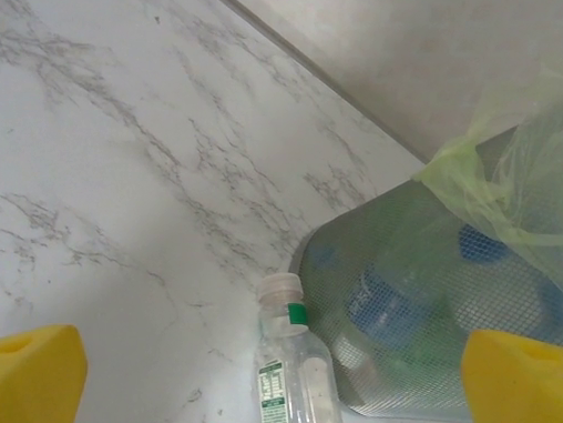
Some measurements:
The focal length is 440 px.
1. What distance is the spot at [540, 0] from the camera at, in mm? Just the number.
508
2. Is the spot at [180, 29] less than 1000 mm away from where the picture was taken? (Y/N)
Y
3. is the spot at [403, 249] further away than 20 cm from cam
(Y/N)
Y
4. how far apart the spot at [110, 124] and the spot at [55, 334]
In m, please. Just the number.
0.312
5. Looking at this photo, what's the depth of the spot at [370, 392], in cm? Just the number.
37.7
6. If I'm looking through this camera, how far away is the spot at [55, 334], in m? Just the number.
0.084
